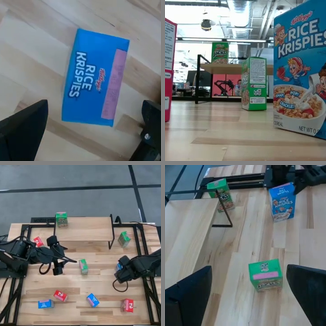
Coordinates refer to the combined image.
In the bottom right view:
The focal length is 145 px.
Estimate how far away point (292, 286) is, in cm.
9.7
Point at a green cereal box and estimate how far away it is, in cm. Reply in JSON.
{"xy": [265, 275], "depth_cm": 32.1}
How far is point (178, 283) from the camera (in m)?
0.076
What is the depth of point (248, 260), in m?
0.484
